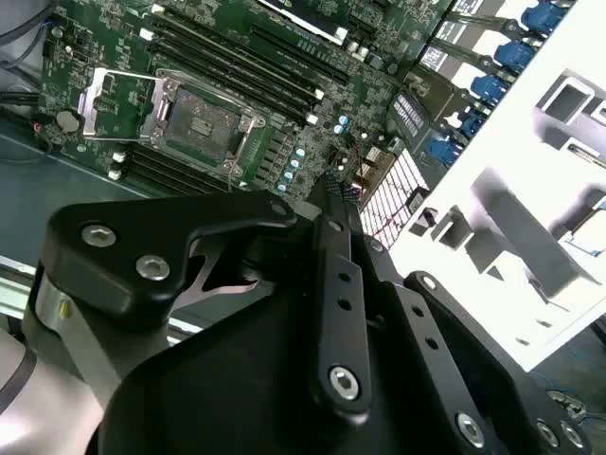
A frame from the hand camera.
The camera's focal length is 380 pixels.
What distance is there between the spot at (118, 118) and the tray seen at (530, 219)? 0.391 metres
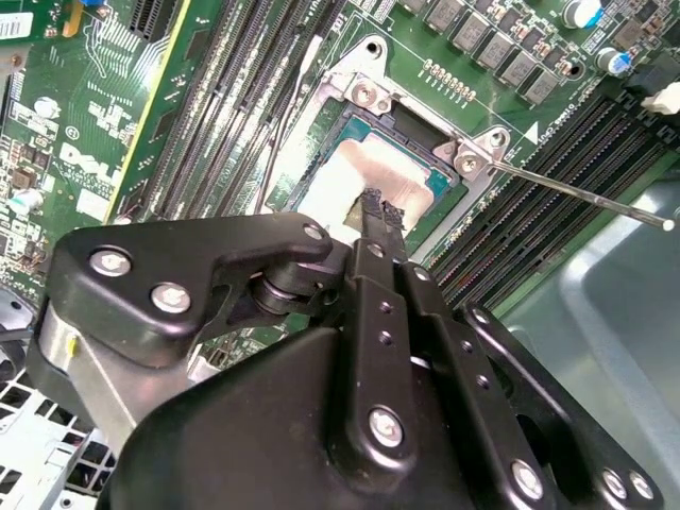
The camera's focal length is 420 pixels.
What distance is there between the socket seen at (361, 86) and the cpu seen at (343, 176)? 0.033 metres
